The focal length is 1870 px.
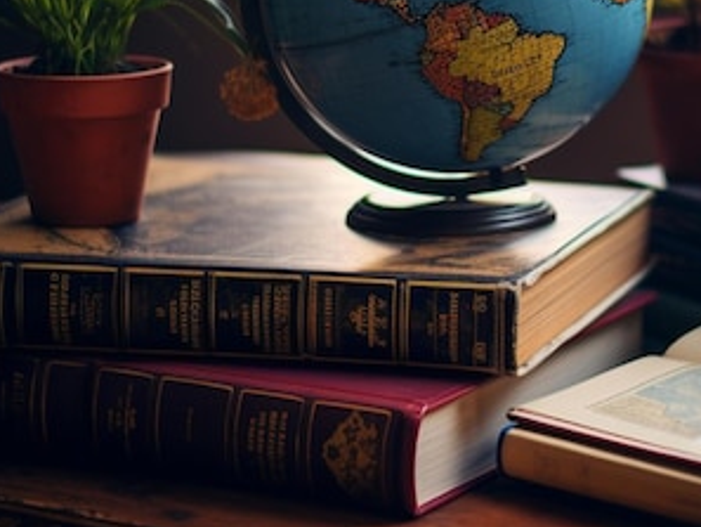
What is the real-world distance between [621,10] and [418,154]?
185mm

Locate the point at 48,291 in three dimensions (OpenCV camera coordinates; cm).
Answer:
(-22, 2, 137)

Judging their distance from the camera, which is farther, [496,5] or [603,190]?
[603,190]

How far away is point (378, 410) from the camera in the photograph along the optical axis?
1238 millimetres

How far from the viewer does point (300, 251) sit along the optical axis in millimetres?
1374

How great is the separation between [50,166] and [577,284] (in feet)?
1.36

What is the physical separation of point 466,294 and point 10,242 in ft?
1.21

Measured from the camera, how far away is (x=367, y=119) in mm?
1369

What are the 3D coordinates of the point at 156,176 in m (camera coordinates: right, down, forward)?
(-0.17, -0.08, 1.66)

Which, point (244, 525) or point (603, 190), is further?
point (603, 190)

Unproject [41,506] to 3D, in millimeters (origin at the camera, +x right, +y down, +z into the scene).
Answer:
(-209, 165, 1297)

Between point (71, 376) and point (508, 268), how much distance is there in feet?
1.06

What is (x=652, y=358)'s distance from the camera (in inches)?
53.3

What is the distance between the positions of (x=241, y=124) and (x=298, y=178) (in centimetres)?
178

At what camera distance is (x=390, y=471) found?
1233 mm

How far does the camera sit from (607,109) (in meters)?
3.05

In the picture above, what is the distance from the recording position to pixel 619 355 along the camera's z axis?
1.49 metres

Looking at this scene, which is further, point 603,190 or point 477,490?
point 603,190

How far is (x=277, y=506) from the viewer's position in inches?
50.3

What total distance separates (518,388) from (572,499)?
0.41ft

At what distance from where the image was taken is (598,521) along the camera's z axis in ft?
3.97
